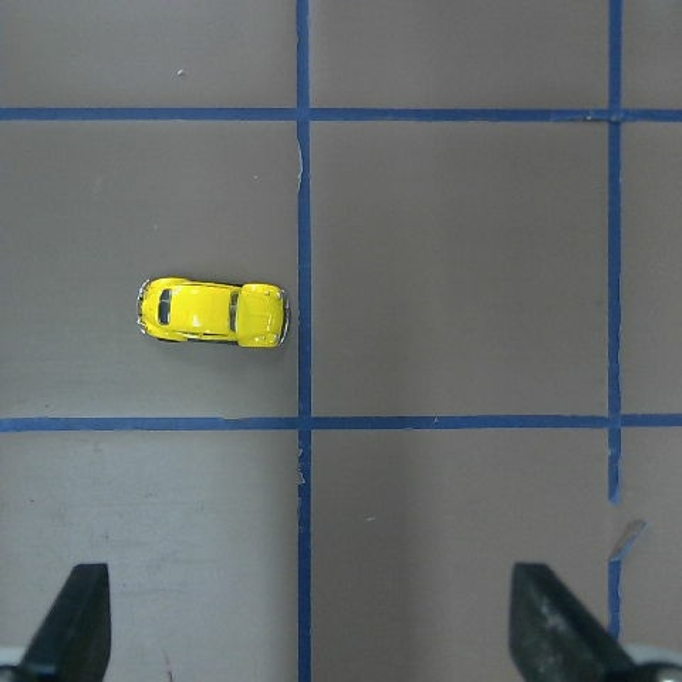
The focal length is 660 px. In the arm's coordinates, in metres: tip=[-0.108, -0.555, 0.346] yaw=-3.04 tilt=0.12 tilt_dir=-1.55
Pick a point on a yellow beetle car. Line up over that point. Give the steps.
Yellow beetle car: pixel (179, 309)
Where the gripper would land: (266, 425)
Error right in the picture: about -0.063 m
Error up in the picture: about 0.089 m
Picture right, in the arm's axes = (cos(yaw), sin(yaw)) = (cos(-3.04), sin(-3.04)) = (-0.995, -0.101)
Picture up, in the arm's axes = (-sin(yaw), cos(yaw)) = (0.101, -0.995)
Move = error right * picture right + error up * picture up = -0.063 * (-0.995, -0.101) + 0.089 * (0.101, -0.995) = (0.072, -0.082) m
Goal = tip + move = (-0.108, -0.555) + (0.072, -0.082) = (-0.036, -0.637) m
Length of the move = sqrt(0.072^2 + (-0.082)^2) = 0.109 m
Lined up to begin with (within 0.02 m)? 0.109 >= 0.02, so no
